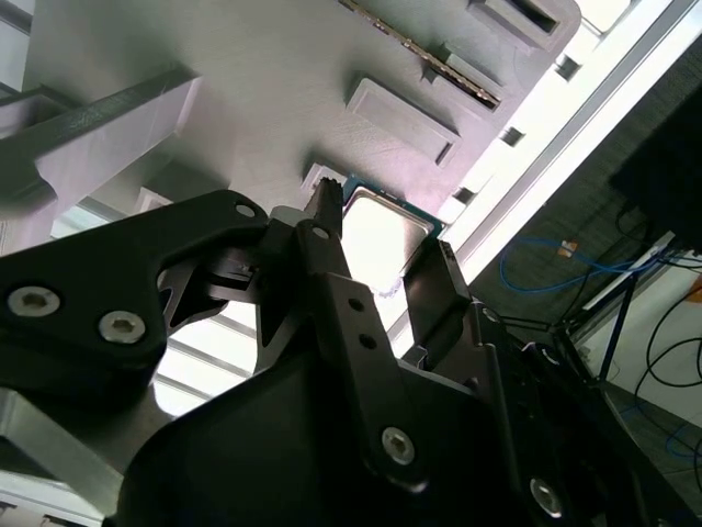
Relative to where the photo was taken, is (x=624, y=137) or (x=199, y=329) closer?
(x=199, y=329)

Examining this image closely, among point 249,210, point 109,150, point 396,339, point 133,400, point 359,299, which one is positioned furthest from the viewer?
point 396,339

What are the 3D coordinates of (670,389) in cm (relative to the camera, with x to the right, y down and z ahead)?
(102.7, 41.1, 137.5)

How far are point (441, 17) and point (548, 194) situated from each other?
0.11 meters

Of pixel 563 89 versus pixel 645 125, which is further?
pixel 645 125

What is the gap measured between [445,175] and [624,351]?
133.4cm

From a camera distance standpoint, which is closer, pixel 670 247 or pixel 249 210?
pixel 249 210

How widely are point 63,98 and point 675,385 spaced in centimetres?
171.0

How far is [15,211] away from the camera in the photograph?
0.10m

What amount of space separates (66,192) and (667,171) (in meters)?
1.20

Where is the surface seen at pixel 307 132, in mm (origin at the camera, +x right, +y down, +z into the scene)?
(-22, -66, 223)

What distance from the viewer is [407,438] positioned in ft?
0.22

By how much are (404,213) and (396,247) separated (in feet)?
0.04

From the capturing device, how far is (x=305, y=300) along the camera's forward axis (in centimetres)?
9.5

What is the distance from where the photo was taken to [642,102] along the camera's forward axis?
1.02 m

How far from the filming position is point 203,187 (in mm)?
234

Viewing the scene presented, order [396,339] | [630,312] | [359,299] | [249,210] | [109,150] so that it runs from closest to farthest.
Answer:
[359,299], [249,210], [109,150], [396,339], [630,312]

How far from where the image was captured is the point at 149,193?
20.1 centimetres

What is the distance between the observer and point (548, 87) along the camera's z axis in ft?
0.71

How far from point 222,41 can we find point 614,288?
107.6 centimetres

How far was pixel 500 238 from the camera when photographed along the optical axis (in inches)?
10.34

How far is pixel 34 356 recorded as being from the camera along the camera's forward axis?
6.0 centimetres

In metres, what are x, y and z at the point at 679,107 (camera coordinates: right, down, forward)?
(0.781, -0.365, 1.018)
